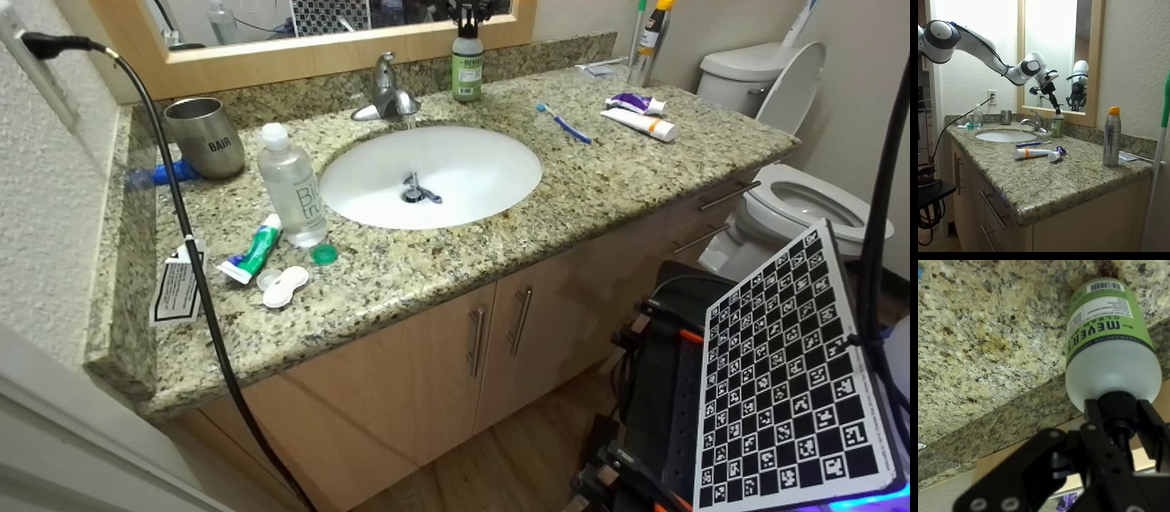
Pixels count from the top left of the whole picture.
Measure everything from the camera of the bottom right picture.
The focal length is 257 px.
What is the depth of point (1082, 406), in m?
0.18
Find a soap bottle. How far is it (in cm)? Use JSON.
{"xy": [1111, 346], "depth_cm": 16.3}
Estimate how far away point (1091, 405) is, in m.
0.15
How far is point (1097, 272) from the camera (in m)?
0.23
